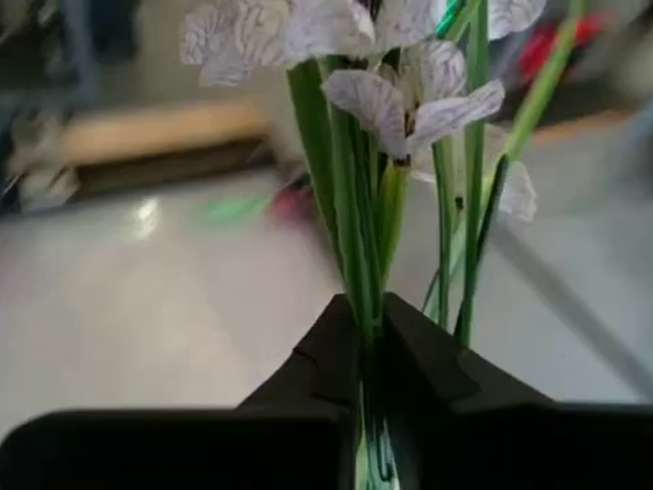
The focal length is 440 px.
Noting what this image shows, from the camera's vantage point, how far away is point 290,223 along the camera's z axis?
620mm

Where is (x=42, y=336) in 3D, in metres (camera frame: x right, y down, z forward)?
(-0.296, 0.096, 0.448)

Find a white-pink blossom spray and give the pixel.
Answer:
(404, 95)

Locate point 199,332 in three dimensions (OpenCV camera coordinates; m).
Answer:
(-0.141, 0.097, 0.485)

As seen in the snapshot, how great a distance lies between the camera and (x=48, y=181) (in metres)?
0.55

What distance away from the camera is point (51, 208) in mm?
552

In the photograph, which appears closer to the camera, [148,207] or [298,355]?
[298,355]

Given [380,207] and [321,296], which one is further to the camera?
[321,296]

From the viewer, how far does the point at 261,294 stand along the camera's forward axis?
0.53m

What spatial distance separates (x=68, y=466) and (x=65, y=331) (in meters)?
0.50

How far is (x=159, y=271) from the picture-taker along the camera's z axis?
530 mm

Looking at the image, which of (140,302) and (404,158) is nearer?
(404,158)

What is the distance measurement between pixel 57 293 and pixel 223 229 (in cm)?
21.0

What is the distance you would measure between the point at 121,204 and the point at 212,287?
0.615ft

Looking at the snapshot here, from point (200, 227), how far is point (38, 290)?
200mm

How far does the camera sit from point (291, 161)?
68.9 cm

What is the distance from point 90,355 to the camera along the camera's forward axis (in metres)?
0.44

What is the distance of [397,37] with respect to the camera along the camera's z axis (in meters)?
0.10
